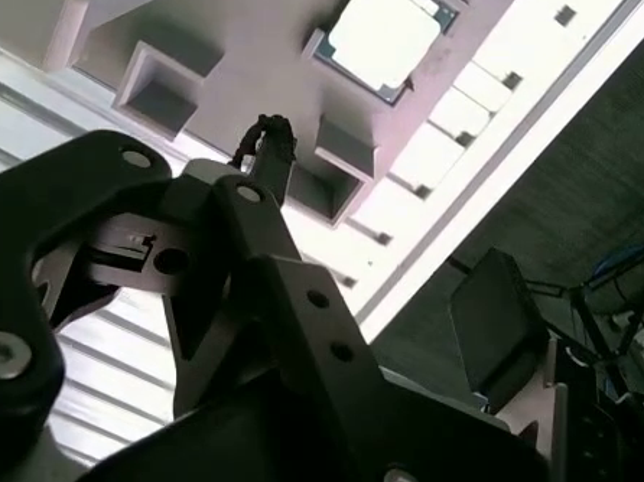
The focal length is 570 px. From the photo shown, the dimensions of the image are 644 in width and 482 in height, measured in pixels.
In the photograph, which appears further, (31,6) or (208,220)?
(31,6)

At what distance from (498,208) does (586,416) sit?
123.1 centimetres

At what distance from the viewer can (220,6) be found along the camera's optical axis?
0.286 metres

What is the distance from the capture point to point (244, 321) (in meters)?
0.094

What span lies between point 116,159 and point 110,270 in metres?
0.020

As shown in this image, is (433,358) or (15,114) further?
(433,358)

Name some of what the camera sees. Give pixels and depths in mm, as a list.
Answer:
- cpu [381, 35]: 272 mm

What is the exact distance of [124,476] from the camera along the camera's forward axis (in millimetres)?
61

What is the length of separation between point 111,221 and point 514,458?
2.98 inches

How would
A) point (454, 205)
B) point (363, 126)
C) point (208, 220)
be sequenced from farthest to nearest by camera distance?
point (454, 205)
point (363, 126)
point (208, 220)

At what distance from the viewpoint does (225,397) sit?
0.077m

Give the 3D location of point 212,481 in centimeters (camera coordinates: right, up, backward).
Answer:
(-1.2, -2.7, -6.5)

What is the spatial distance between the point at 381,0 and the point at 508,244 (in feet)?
3.729

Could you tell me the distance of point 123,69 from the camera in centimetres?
30.9

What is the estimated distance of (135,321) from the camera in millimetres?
406

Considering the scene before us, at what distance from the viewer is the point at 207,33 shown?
0.962ft

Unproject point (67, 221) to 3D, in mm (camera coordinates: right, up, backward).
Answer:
(-38, 3, -87)

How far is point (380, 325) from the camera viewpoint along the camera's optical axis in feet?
1.279
